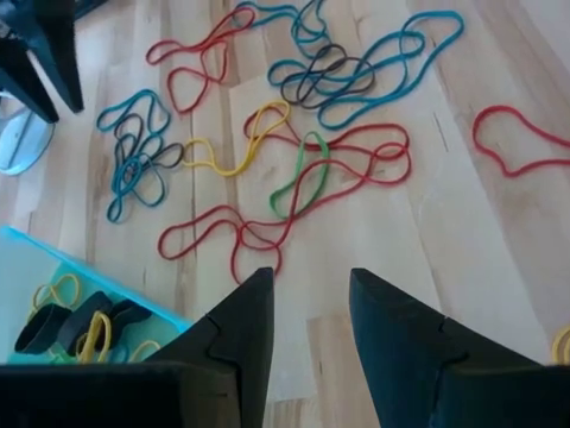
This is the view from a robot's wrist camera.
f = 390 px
Q: the camera and the point at (177,227) less than 20 centimetres apart? (Y/N)
A: N
Q: Need the closer of the point at (25,195) and the point at (467,55) to the camera.
A: The point at (467,55)
Q: Say how far the point at (168,283) is from the point at (467,55).
A: 29.5 centimetres
Q: Now find how far the point at (219,124) is from the point at (177,227).
A: 10.7 centimetres
Q: Between the point at (140,177) and the point at (168,283), which is further from where the shot was taken?
A: The point at (140,177)
Q: Of the point at (508,134) and the point at (219,124), which is a longer way from the camera?
A: The point at (219,124)
